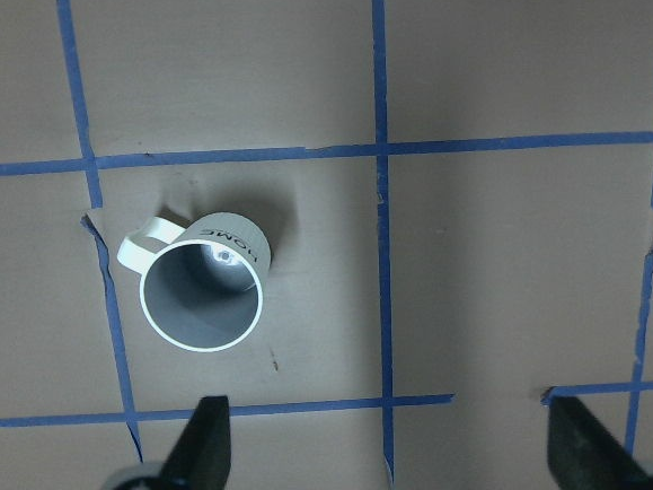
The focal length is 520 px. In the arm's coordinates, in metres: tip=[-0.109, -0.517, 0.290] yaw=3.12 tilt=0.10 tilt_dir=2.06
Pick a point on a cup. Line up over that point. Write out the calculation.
Cup: at (202, 283)
Going straight down, the gripper lands at: (344, 220)
Error right in the picture ~ -0.124 m
Error up in the picture ~ -0.052 m
Picture right, in the arm's axes = (cos(yaw), sin(yaw)) = (cos(3.12), sin(3.12)) = (-1.000, 0.022)
Picture up, in the arm's axes = (-sin(yaw), cos(yaw)) = (-0.022, -1.000)
Move = error right * picture right + error up * picture up = -0.124 * (-1.000, 0.022) + (-0.052) * (-0.022, -1.000) = (0.125, 0.049) m
Target = tip + move = (-0.109, -0.517) + (0.125, 0.049) = (0.016, -0.468) m
Distance to move = sqrt(0.125**2 + 0.049**2) = 0.134 m
Already lined up (within 0.02 m)? 0.134 >= 0.02, so no
